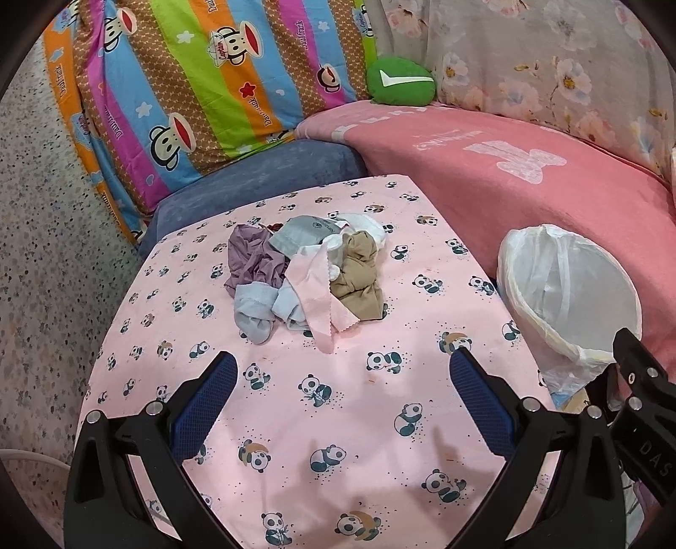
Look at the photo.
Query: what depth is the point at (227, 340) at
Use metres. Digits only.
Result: 0.298
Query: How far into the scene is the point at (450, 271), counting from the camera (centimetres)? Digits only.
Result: 31.4
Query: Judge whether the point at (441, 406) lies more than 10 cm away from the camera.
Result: Yes
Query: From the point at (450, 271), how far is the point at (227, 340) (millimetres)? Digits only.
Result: 298
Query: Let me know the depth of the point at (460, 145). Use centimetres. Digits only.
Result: 53.6
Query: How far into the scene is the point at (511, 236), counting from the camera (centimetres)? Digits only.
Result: 31.0
